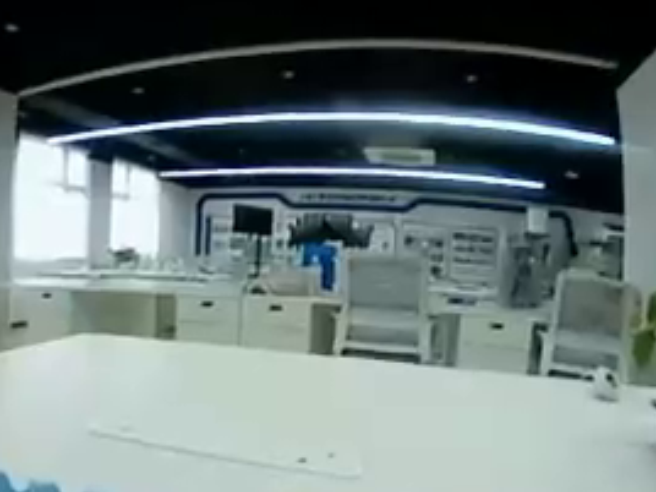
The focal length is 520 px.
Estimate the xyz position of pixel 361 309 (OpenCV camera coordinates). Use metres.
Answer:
(0.171, 0.322, 2.624)

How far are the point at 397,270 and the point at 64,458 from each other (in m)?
2.282

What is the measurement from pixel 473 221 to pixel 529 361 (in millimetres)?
3759

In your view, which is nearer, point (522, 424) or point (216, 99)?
point (522, 424)

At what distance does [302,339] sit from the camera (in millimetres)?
2656

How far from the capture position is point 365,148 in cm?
579.1

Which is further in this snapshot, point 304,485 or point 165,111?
point 165,111

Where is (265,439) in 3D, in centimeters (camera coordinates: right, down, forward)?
(-6.5, 21.0, 52.8)

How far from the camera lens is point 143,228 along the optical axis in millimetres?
6056

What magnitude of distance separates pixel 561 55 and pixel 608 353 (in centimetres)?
241.9

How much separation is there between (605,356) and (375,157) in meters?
3.833

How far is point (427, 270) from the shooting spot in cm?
258.7

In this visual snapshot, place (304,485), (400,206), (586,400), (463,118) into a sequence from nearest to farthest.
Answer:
(304,485) → (586,400) → (463,118) → (400,206)

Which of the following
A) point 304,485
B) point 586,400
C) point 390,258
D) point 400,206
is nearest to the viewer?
point 304,485

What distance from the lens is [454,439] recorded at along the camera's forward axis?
1.873 ft

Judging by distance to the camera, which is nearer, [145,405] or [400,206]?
[145,405]

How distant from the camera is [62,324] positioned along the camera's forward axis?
296.5 centimetres

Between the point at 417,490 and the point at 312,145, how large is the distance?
5.610m

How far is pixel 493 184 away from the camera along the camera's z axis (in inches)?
239.44

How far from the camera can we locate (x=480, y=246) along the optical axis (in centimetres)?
604.0

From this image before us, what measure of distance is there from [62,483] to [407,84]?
4.776 metres

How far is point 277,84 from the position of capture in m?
4.759

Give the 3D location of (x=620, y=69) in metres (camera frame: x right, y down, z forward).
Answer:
(2.417, -1.527, 3.539)
